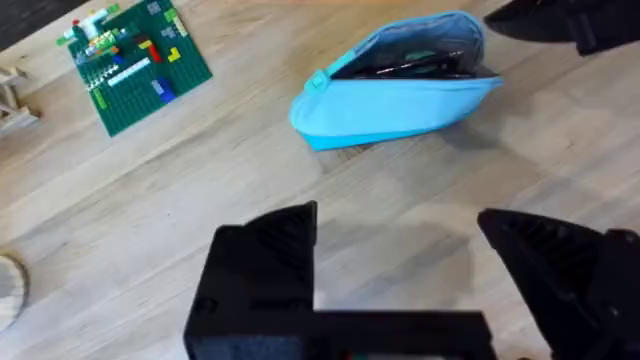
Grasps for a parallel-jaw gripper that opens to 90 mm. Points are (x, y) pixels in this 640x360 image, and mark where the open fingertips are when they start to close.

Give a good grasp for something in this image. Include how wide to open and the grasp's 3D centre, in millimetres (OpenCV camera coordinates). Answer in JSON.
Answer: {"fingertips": [[152, 98], [179, 84]], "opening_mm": 40, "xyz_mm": [-203, -125, 491]}

